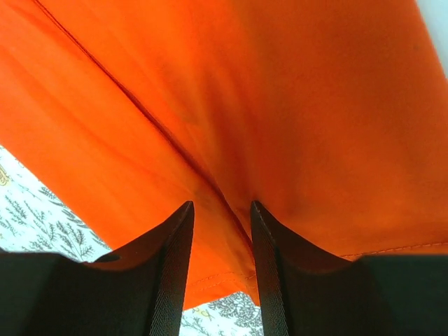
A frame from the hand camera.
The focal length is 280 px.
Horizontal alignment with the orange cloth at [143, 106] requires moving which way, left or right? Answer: left
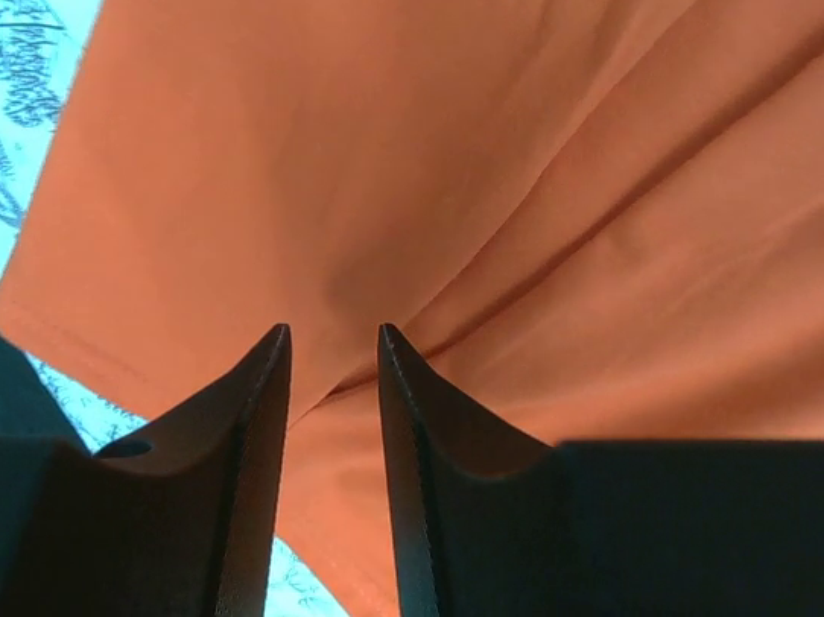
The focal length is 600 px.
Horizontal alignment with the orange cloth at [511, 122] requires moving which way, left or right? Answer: right
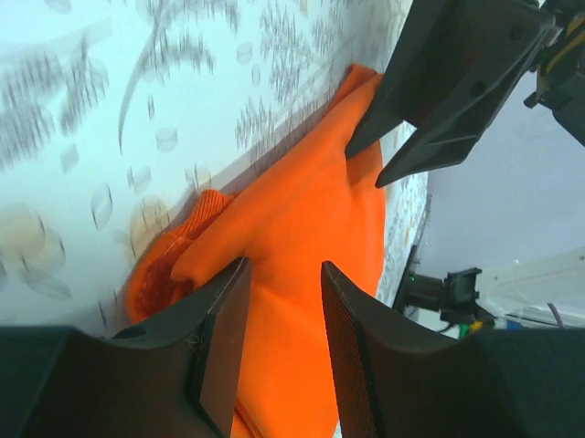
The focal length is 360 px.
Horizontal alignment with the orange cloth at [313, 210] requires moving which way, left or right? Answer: right
